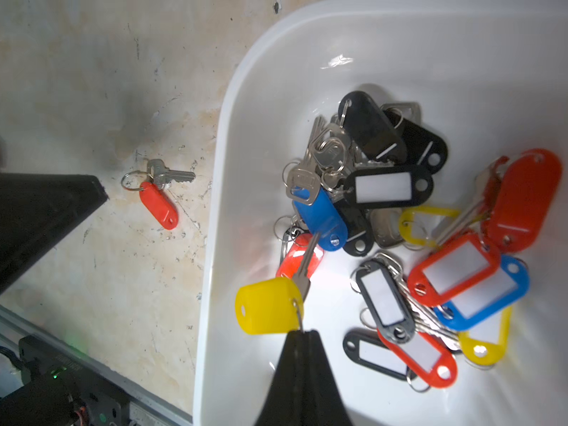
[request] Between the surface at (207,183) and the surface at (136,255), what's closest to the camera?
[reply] surface at (207,183)
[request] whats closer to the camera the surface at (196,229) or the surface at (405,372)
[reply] surface at (405,372)
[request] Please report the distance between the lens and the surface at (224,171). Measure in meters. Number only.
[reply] 0.108
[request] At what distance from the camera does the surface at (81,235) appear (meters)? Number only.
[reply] 0.268
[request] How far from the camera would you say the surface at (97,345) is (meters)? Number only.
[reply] 0.289
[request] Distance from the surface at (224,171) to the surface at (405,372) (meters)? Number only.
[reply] 0.162
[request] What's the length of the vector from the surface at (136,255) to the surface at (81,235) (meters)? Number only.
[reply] 0.082
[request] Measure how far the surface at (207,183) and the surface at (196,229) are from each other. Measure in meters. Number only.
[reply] 0.040
